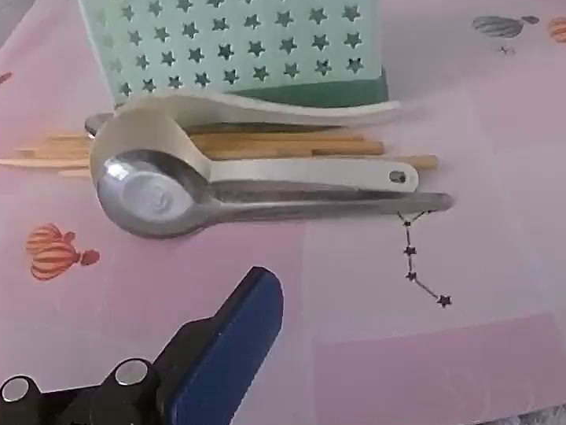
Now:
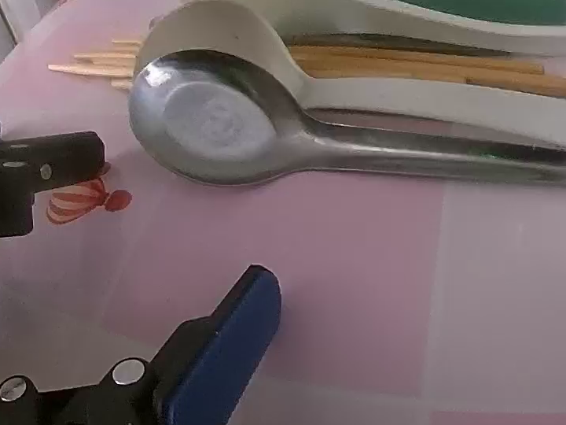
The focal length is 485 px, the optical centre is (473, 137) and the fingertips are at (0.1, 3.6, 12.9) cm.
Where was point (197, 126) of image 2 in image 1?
[144, 202]
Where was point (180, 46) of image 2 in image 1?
[123, 147]
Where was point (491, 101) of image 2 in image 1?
[327, 166]
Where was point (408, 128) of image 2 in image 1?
[277, 188]
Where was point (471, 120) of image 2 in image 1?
[315, 180]
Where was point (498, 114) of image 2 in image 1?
[331, 174]
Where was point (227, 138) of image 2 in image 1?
[164, 208]
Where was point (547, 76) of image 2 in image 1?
[365, 141]
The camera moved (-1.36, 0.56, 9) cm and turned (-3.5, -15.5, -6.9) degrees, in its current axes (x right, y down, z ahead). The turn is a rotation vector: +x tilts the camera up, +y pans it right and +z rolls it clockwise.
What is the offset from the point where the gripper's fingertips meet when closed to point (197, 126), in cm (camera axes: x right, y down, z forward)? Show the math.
In image 1: (144, 202)
Lens distortion: too large to triangulate
Depth by eye ≈ 13.2 cm
Right of the camera ≈ -8.5 cm
Down from the camera ≈ -0.3 cm
Offset = (right, down, depth) − fingertips = (-8.5, -0.3, 13.2) − (0.1, 3.6, 12.9) = (-8.6, -3.9, 0.3) cm
Between the fingers? no
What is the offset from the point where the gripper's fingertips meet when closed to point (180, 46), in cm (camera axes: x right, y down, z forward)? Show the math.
In image 1: (123, 147)
Lens distortion: too large to triangulate
Depth by eye ≈ 13.9 cm
Right of the camera ≈ -9.8 cm
Down from the camera ≈ -3.1 cm
Offset = (right, down, depth) − fingertips = (-9.8, -3.1, 13.9) − (0.1, 3.6, 12.9) = (-9.9, -6.7, 1.0) cm
Between the fingers? no
